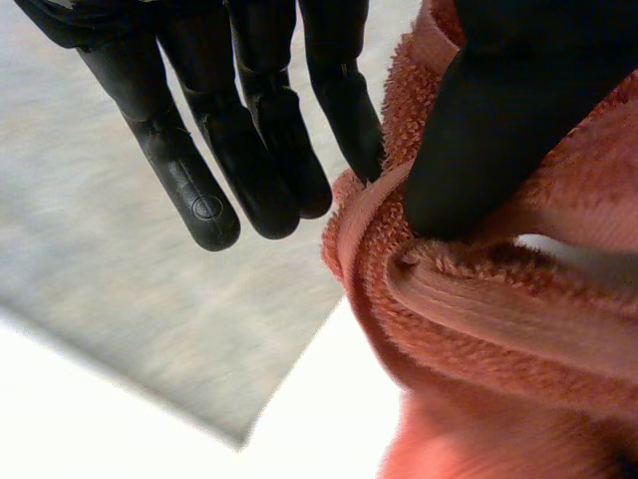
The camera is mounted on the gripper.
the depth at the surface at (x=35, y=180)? Maybe 42.7 centimeters.
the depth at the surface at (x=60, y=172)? Maybe 42.9 centimeters.
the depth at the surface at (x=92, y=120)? Maybe 42.5 centimeters.
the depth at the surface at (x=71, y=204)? Maybe 43.4 centimeters.
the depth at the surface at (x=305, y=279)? Maybe 47.9 centimeters.
